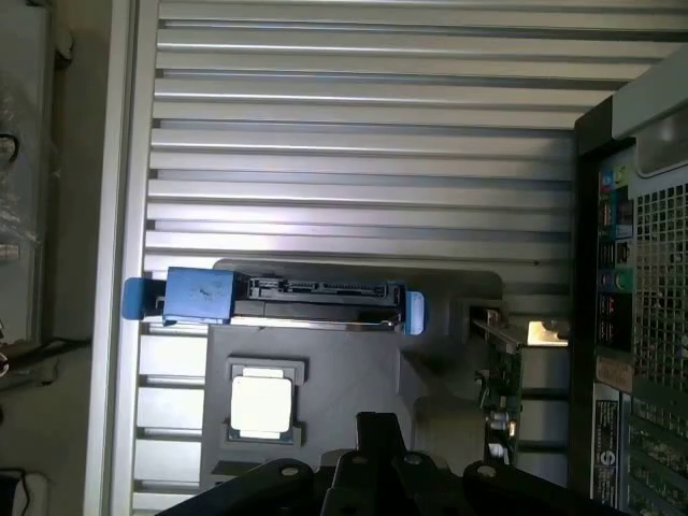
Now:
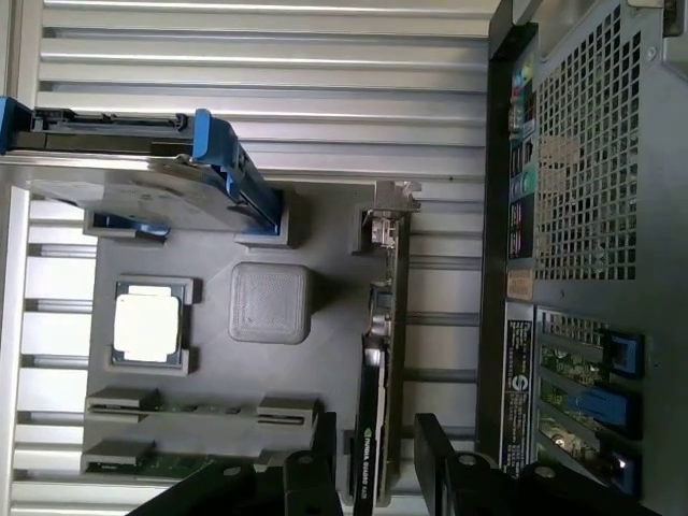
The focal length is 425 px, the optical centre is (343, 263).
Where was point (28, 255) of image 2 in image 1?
[141, 334]
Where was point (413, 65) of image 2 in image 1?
[501, 156]
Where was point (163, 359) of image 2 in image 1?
[277, 436]
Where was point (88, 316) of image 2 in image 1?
[198, 392]
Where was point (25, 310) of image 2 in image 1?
[139, 385]
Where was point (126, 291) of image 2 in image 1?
[241, 373]
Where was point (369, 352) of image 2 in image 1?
[491, 445]
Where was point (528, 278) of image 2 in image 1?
[625, 372]
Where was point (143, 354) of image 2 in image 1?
[258, 432]
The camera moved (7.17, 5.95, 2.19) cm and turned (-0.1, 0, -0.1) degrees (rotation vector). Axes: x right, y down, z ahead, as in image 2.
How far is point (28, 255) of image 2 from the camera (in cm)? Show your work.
Match in image 1: (141, 334)
Lens distortion: small
Corrected for the turn = (141, 334) rotated by (0.1, 0, 0.1) degrees = (141, 333)
Shift in x = 141 − 28 = 113 px
Pixels from centre = 141 − 343 = -202 px
Depth = (focal length × move right − pixels from centre × move ahead) ÷ shift = (425 × 7.17 − (-202) × 2.19) ÷ 113 = (3047.25 − (-442.38)) ÷ 113 = 3489.63 ÷ 113 = 30.9 cm
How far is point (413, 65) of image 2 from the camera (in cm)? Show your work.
Match in image 1: (501, 156)
Lens distortion: small
Corrected for the turn = (501, 156) rotated by (0.1, 0, 0.1) degrees = (501, 155)
Shift in y = 155 − 65 = 90 px
Pixels from centre = 155 − 263 = -108 px
Depth = (focal length × move down − pixels from centre × move ahead) ÷ shift = (425 × 5.95 − (-108) × 2.19) ÷ 90 = (2528.75 − (-236.52)) ÷ 90 = 2765.27 ÷ 90 = 30.7 cm
